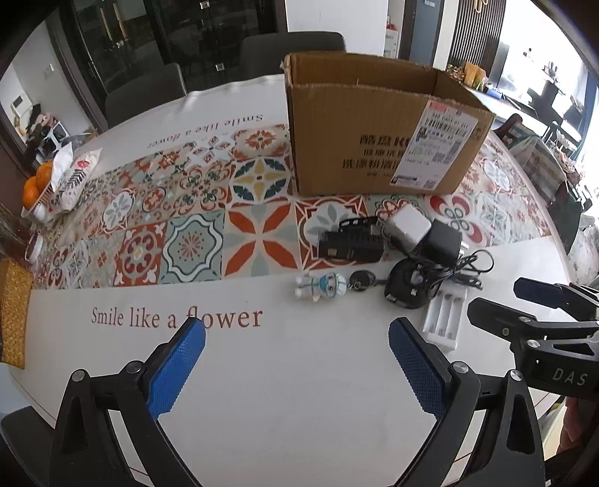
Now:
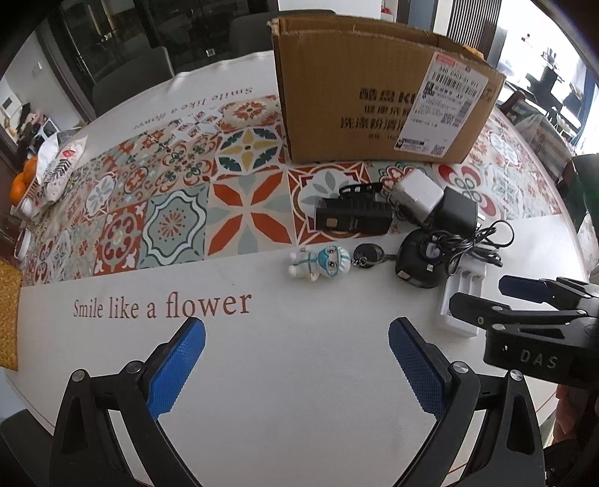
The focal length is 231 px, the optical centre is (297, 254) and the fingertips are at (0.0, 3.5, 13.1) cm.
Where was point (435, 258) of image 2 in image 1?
[418, 284]
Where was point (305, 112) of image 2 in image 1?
[312, 155]
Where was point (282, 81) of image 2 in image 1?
[293, 126]
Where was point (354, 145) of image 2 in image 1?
[354, 182]
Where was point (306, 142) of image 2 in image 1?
[313, 181]
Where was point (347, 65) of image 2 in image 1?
[350, 116]
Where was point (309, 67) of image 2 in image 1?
[317, 118]
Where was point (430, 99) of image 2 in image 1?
[423, 141]
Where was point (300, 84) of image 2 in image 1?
[309, 132]
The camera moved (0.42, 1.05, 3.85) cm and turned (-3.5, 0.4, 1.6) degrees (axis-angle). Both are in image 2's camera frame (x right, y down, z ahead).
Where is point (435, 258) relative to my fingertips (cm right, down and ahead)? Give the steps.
Match in image 1: (418, 284)
Lens distortion: too large to triangulate
Depth by eye ≈ 17.1 cm
Right of the camera ≈ 11.8 cm
Down from the camera ≈ 0.3 cm
From the fingertips = (right, down, depth) − fingertips = (11.8, 0.3, 17.1) − (0.0, 3.5, 13.1) = (11.8, -3.2, 4.0) cm
Would closing now pinch that exact spot? no
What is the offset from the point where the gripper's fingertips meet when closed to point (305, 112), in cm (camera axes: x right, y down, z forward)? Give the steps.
Match in image 1: (312, 155)
Lens distortion: too large to triangulate
Depth by eye ≈ 17.7 cm
Right of the camera ≈ 0.7 cm
Down from the camera ≈ -12.6 cm
From the fingertips = (right, down, depth) − fingertips = (0.7, -12.6, 17.7) − (0.0, 3.5, 13.1) = (0.7, -16.1, 4.6) cm
Would closing now pinch that exact spot? no
